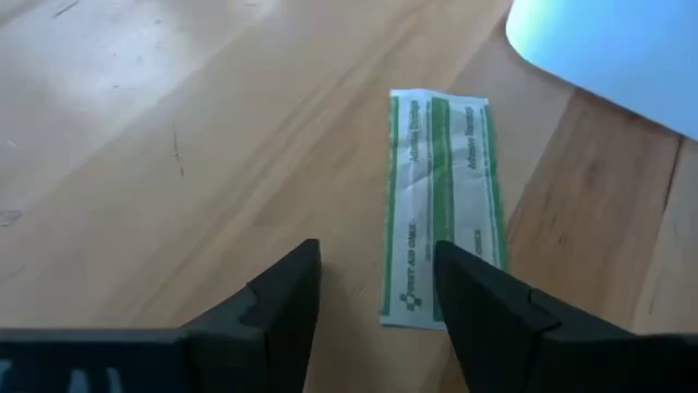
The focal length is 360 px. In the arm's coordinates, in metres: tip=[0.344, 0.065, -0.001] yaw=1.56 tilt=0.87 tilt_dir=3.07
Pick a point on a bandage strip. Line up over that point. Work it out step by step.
Bandage strip: pixel (443, 202)
Where the gripper would land: (383, 261)
Error right in the image ≈ 0.020 m
Error up in the image ≈ 0.019 m
Image right, in the arm's axes = (cos(yaw), sin(yaw)) = (cos(1.56), sin(1.56)) = (0.011, 1.000)
Image up, in the arm's axes = (-sin(yaw), cos(yaw)) = (-1.000, 0.011)
Move = error right × image right + error up × image up = 0.020 × (0.011, 1.000) + 0.019 × (-1.000, 0.011) = (-0.019, 0.020) m
New position = tip + move = (0.344, 0.065) + (-0.019, 0.020) = (0.325, 0.085) m
Distance to move = √((-0.019)² + 0.020²) = 0.028 m
Lined up before moving (within 0.02 m)? 0.028 ≥ 0.02, so no
